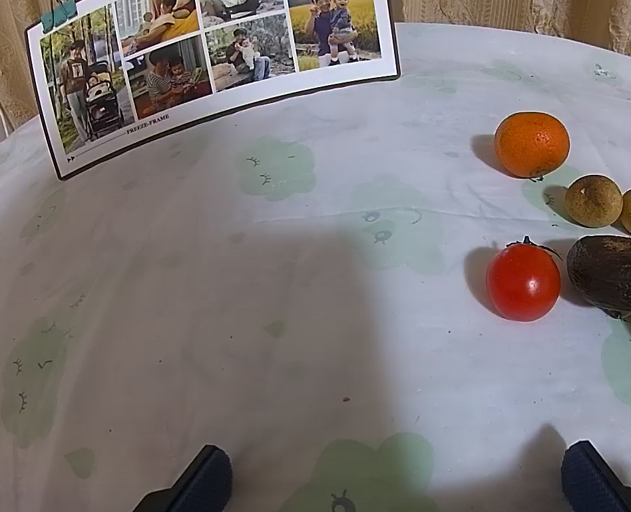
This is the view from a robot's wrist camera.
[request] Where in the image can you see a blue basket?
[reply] no blue basket in this image
[request] I want to know how far the tomato is from the camera. Report lengths in cm. Spell it out.
[reply] twelve centimetres
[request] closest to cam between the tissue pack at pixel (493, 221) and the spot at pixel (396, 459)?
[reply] not in view
[request] How far from the camera would you say the photo board at pixel (213, 46) is in cm? Spell it out.
[reply] twenty-eight centimetres
